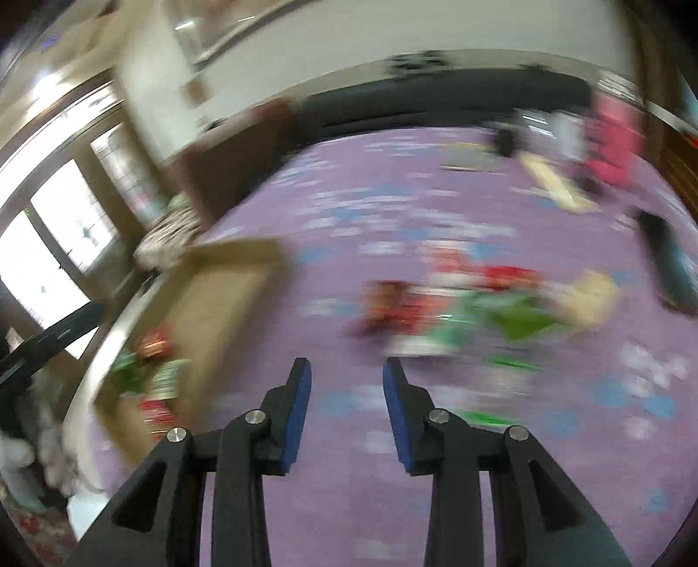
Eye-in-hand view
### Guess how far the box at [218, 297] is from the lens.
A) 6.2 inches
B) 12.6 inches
B)

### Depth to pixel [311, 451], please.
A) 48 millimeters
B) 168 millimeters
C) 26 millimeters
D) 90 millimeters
B)

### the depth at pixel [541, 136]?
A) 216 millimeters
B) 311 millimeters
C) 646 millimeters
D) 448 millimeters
B)

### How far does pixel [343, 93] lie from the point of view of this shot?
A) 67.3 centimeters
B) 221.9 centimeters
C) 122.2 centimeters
C)

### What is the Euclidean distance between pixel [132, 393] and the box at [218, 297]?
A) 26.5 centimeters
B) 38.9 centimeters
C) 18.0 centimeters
C)

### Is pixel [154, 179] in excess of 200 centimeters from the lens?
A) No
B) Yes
B)

